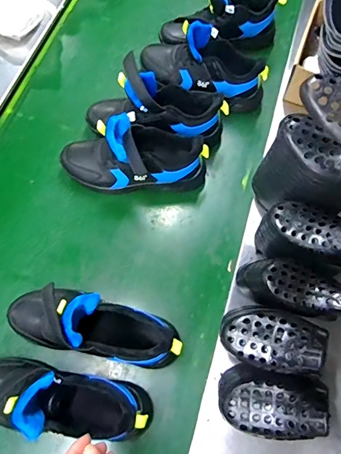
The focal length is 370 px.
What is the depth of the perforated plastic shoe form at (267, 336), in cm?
49.6
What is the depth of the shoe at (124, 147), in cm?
71.4
